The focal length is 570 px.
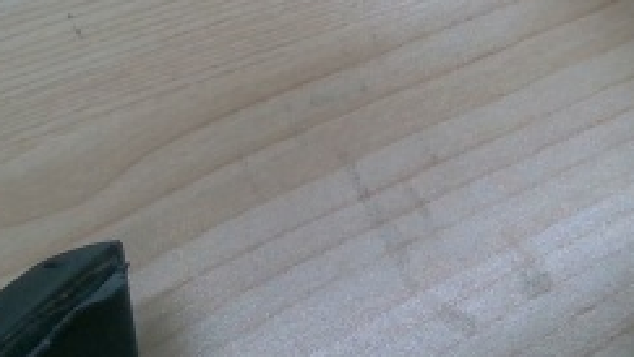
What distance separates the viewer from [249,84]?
128 millimetres

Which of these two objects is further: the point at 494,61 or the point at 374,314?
the point at 494,61

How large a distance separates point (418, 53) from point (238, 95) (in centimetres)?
4.1

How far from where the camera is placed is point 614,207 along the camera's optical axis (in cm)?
10.7

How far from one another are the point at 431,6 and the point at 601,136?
0.05m

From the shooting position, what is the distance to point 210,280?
0.345ft

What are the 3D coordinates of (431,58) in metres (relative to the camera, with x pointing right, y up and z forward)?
(0.026, 0.027, 0.129)

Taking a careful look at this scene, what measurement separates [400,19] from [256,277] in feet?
0.23

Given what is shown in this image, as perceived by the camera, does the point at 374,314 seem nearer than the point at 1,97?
Yes

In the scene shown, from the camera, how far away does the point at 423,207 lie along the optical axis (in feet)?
0.36

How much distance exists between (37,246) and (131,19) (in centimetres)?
5.9

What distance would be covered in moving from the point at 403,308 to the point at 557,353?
28mm

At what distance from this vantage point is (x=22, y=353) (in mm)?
62

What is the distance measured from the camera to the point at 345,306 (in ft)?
0.33

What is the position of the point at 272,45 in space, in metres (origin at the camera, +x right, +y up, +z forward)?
(-0.010, 0.030, 0.134)

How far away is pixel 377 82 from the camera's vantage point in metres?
0.13

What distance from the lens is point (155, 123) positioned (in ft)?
0.41

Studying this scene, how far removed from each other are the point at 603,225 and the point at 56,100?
0.12 meters

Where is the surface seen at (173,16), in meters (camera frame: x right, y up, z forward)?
(-0.034, 0.038, 0.140)

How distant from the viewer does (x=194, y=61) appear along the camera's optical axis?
0.435 feet
